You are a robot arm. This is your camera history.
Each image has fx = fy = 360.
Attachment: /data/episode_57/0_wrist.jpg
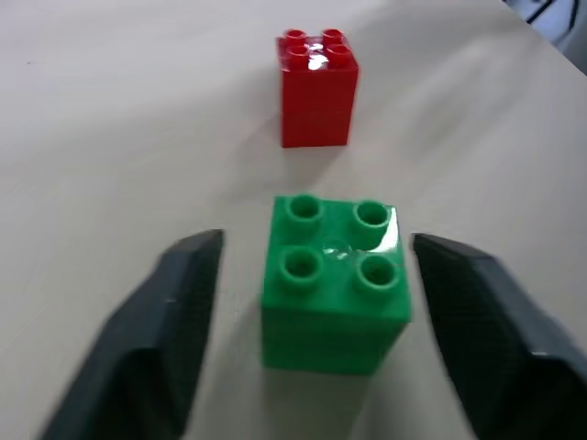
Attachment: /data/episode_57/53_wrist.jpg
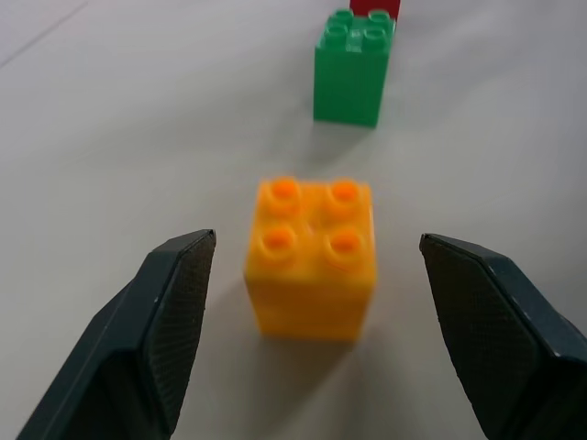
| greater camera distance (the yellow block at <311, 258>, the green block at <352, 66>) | the green block |
